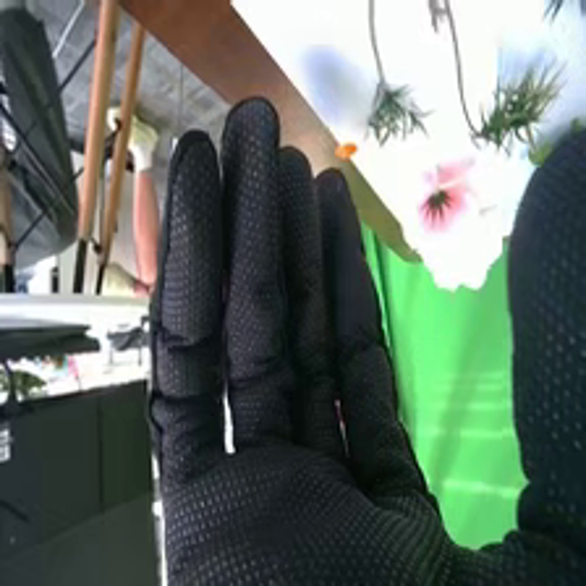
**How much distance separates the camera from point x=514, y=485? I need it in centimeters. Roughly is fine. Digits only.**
100

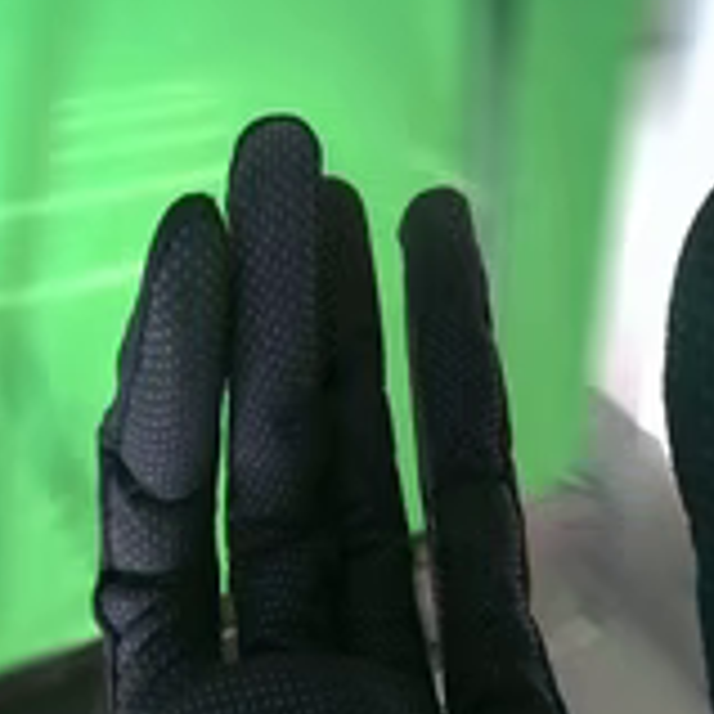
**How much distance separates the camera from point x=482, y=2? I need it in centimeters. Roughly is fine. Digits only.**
118

